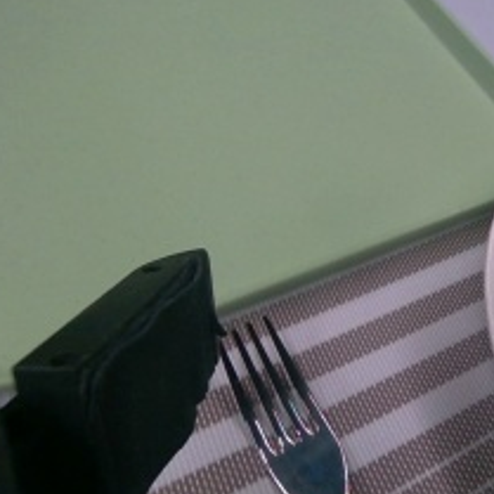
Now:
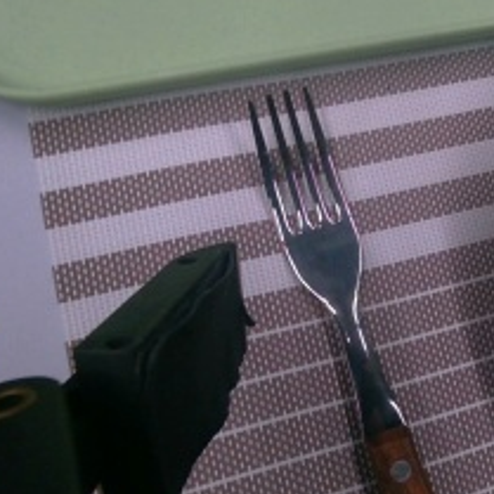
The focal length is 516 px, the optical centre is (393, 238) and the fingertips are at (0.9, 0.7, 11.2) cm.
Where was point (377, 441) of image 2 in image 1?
out of view
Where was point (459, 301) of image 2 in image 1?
[449, 480]
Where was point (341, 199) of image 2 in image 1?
[315, 409]
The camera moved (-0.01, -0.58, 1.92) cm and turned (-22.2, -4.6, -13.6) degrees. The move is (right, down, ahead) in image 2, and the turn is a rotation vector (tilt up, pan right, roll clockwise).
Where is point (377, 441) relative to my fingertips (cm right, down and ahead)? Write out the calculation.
In image 1: out of view, so can't triangulate
Depth ~ 14.9 cm
Right of the camera = (x - centre x) * depth / focal length = (377 - 393) * 14.9 / 516 = -0.5 cm
Down from the camera = (y - centre y) * depth / focal length = (441 - 238) * 14.9 / 516 = 5.9 cm
From the fingertips = (right, down, depth) - fingertips = (-0.5, 5.9, 14.9) - (0.9, 0.7, 11.2) = (-1.4, 5.2, 3.7) cm
If I closed now, would that point be between the fingertips? no
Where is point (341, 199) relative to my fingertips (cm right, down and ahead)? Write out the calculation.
In image 1: (315, 409)
Lens distortion: small
With the camera's turn undone = (315, 409) rotated by (22.2, 4.6, 13.6) degrees = (347, 187)
Shift in y = 187 - 199 = -12 px
Pixels from centre = 187 - 238 = -51 px
Depth = (focal length * move down - pixels from centre * move ahead) / shift = (516 * (-0.58) - (-51) * 1.92) / (-12) = (-299.28 - (-97.92)) / (-12) = -201.36 / (-12) = 16.8 cm
Right of the camera = (x - centre x) * depth / focal length = (341 - 393) * 16.8 / 516 = -1.7 cm
Down from the camera = (y - centre y) * depth / focal length = (199 - 238) * 16.8 / 516 = -1.3 cm
From the fingertips = (right, down, depth) - fingertips = (-1.7, -1.3, 16.8) - (0.9, 0.7, 11.2) = (-2.6, -2.0, 5.6) cm
If I closed now, would that point be between the fingertips? no
